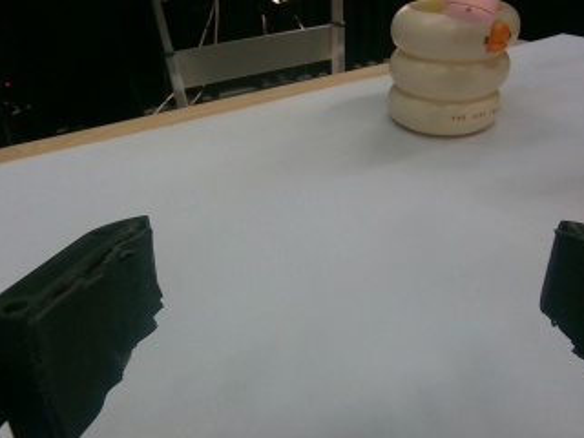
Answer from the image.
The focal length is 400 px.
As far as I can tell, the spot at column 17, row 110 is 1.44 metres from the camera.
Along the camera's viewing axis, the spot at column 482, row 261 is 0.22 metres out.
From the lens, the spot at column 473, row 225 is about 0.25 metres away.
Straight-line distance, the spot at column 464, row 135 to the spot at column 17, row 110: 1.60 metres.
Between the spot at column 464, row 135 and the spot at column 212, row 369, the one lying at greater depth is the spot at column 464, row 135.
Of the spot at column 101, row 261 and the spot at column 438, row 245, the more distant from the viewpoint is the spot at column 438, row 245.
